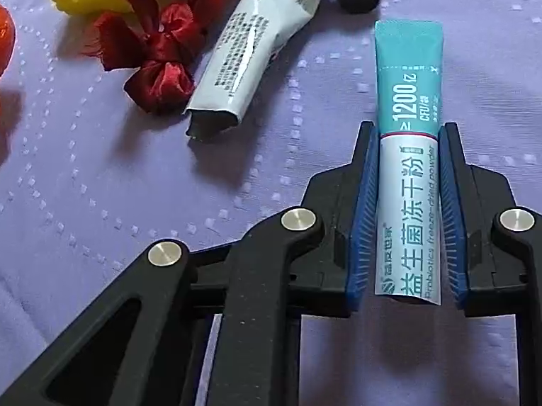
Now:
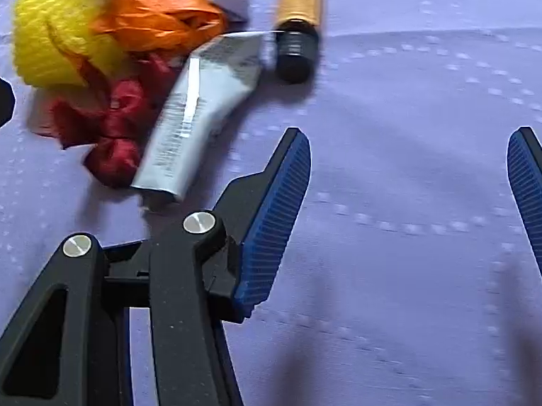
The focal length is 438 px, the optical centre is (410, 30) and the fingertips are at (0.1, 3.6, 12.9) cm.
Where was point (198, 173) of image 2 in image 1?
[255, 98]
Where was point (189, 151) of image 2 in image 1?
[251, 72]
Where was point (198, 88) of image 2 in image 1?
[263, 9]
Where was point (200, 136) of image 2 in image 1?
[261, 58]
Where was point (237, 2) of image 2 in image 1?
out of view
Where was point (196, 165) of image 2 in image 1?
[254, 88]
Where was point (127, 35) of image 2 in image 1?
out of view
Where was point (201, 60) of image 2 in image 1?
out of view
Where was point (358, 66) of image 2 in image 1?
[422, 0]
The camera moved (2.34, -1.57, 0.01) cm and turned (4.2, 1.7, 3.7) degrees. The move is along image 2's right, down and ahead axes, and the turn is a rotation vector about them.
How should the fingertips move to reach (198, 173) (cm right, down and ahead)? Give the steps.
Match in image 1: (255, 98)
Lens distortion: too large to triangulate
Estimated depth ≈ 15.9 cm
Right of the camera ≈ -8.8 cm
Down from the camera ≈ 5.9 cm
Offset = (right, down, depth) - fingertips = (-8.8, 5.9, 15.9) - (0.1, 3.6, 12.9) = (-8.9, 2.3, 3.0) cm
Would the fingertips close on that exact spot? no
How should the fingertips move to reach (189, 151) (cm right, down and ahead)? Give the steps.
Match in image 1: (251, 72)
Lens distortion: too large to triangulate
Estimated depth ≈ 14.0 cm
Right of the camera ≈ -8.0 cm
Down from the camera ≈ 4.4 cm
Offset = (right, down, depth) - fingertips = (-8.0, 4.4, 14.0) - (0.1, 3.6, 12.9) = (-8.1, 0.8, 1.1) cm
Would the fingertips close on that exact spot? no
